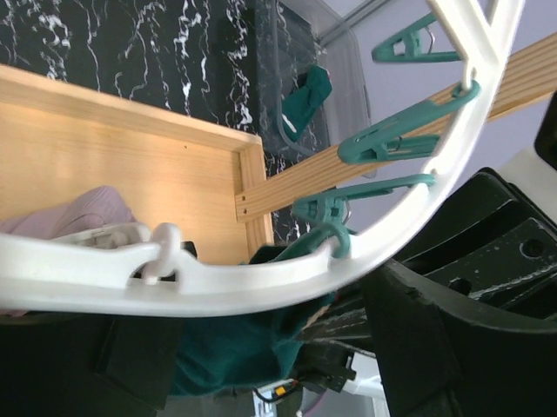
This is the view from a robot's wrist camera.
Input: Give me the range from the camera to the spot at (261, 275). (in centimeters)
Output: 10.2 cm
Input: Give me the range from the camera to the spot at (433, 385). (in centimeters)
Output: 7.9 cm
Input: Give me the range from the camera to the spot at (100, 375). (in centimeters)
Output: 7.3 cm
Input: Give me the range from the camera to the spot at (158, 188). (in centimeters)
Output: 47.6 cm
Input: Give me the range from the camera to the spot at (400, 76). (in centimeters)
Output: 77.4 cm
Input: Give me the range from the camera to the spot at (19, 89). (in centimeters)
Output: 35.4 cm
